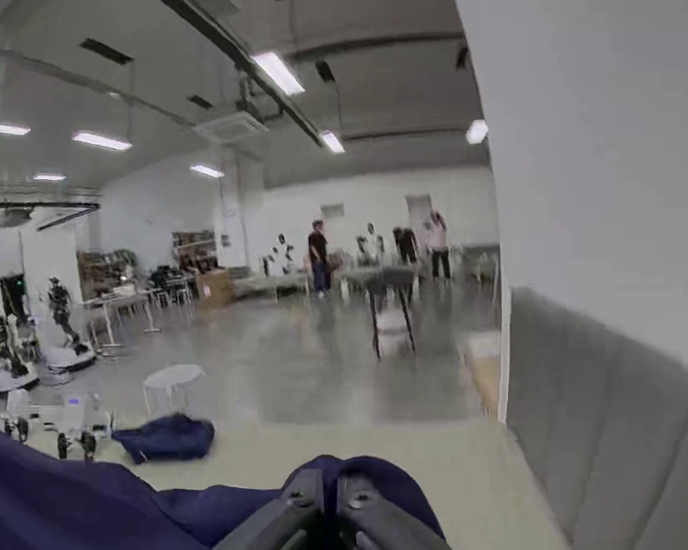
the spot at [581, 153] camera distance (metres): 0.57
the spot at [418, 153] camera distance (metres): 8.79
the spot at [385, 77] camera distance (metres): 8.02
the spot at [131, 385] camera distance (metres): 2.76
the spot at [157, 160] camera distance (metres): 9.66
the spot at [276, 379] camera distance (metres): 2.72
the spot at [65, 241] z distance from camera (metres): 4.55
